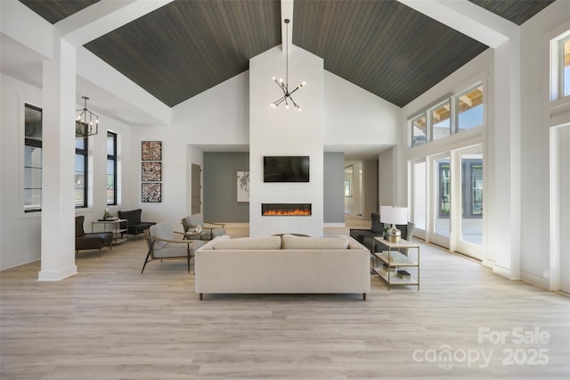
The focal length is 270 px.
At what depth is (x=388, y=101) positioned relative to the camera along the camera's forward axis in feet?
26.8

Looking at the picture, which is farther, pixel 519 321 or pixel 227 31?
pixel 227 31

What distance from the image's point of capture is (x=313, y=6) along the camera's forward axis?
555 centimetres

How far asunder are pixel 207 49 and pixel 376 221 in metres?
5.39

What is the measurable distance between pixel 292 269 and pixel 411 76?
5721mm

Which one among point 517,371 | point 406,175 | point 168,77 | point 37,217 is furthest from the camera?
point 406,175

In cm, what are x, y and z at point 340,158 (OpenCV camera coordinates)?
(200, -114, 984)

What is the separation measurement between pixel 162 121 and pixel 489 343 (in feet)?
26.9

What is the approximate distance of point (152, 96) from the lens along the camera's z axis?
7.16m

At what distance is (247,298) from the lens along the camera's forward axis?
3387 millimetres

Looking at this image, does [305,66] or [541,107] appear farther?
[305,66]

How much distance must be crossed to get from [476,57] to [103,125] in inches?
339

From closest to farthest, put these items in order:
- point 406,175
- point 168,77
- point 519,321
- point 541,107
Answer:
point 519,321 < point 541,107 < point 168,77 < point 406,175

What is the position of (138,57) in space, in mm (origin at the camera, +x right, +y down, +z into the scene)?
(-2949, -2662, 5512)

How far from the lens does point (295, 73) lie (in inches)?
294

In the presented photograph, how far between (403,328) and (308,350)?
1022 mm

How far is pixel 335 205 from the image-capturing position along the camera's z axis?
995 centimetres

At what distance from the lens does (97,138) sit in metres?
6.98

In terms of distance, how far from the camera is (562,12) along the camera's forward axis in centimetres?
343

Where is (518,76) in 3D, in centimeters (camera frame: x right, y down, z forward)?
(347, -168, 406)

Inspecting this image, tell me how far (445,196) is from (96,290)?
683 centimetres

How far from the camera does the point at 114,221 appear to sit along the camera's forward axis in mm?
6410
